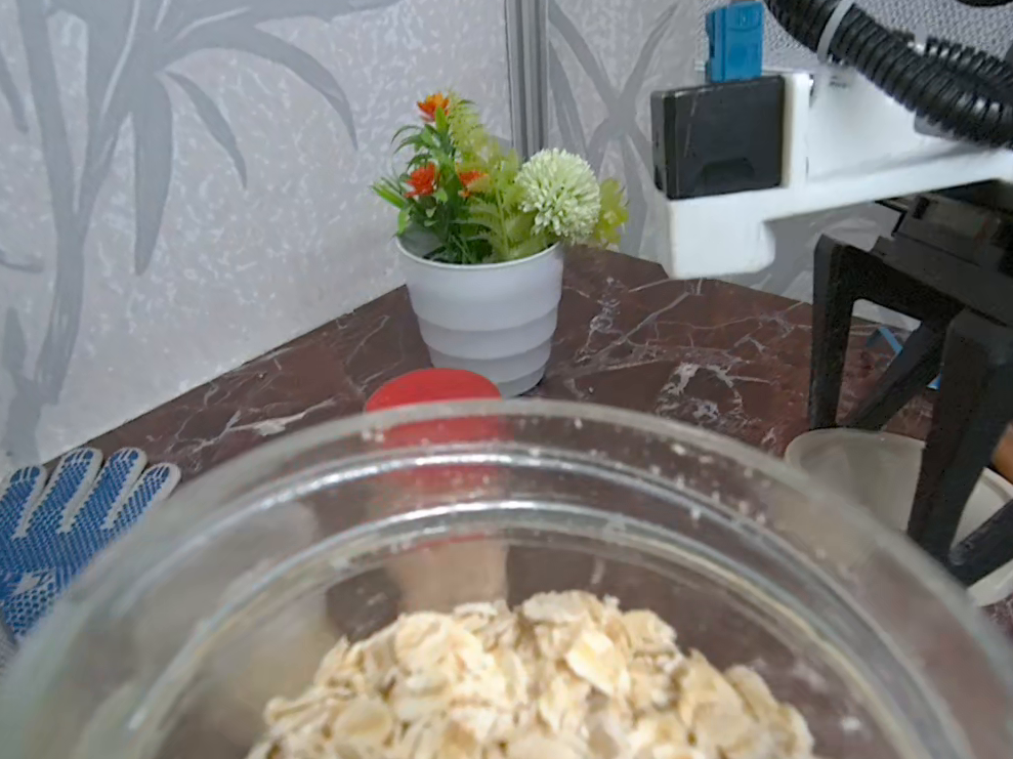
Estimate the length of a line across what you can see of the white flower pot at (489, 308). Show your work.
Real size ~ 10.5 cm
Opposite edges: (418, 320), (555, 320)
Size in the image = 555 - 418 = 137 px
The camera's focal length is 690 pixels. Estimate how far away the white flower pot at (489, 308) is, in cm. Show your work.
Distance = focal length * real size / size in the image = 690 * 10.5 / 137 = 52.9 cm
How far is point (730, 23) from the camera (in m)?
0.175
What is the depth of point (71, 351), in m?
0.542
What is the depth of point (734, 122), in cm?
17.5
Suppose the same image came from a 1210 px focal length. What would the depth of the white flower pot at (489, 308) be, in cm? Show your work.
Distance = focal length * real size / size in the image = 1210 * 10.5 / 137 = 92.7 cm
